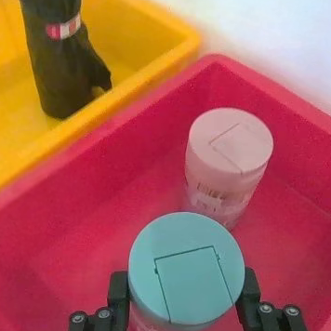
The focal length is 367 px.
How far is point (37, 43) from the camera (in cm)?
25.3
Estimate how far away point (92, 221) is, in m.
0.266
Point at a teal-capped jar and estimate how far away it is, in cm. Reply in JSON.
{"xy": [185, 275], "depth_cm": 14.9}
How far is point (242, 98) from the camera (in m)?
0.268
